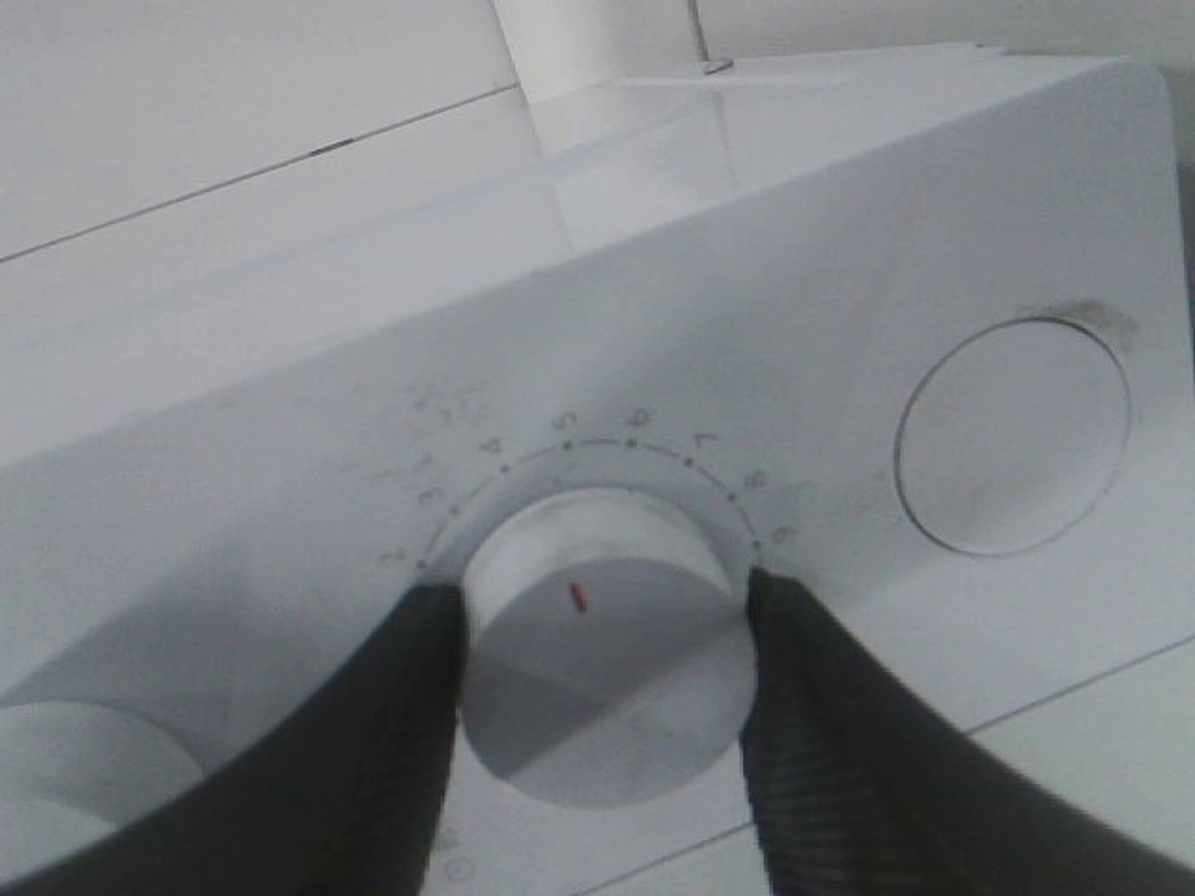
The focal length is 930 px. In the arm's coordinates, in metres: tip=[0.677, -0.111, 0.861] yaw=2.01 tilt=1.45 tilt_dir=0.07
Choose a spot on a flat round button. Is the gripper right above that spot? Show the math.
Flat round button: pixel (1014, 434)
Going straight down, the gripper lands at: (598, 652)
Gap right in the image ≈ -0.007 m (as if seen from straight overhead; perspective puts the point's pixel right of the landing spot)
Gap up in the image ≈ -0.011 m (as if seen from straight overhead; perspective puts the point's pixel above the landing spot)
Image right, in the arm's axes = (cos(yaw), sin(yaw)) = (cos(2.01), sin(2.01)) = (-0.425, 0.905)
Image up, in the arm's axes = (-sin(yaw), cos(yaw)) = (-0.905, -0.425)
Move = gap right * image right + gap up * image up = -0.007 * (-0.425, 0.905) + (-0.011) * (-0.905, -0.425) = (0.013, -0.002) m
Goal = tip + move = (0.677, -0.111) + (0.013, -0.002) = (0.690, -0.113) m
Distance to move = sqrt(0.013^2 + (-0.002)^2) = 0.013 m
Lined up (within 0.02 m)? 0.013 < 0.02, so yes
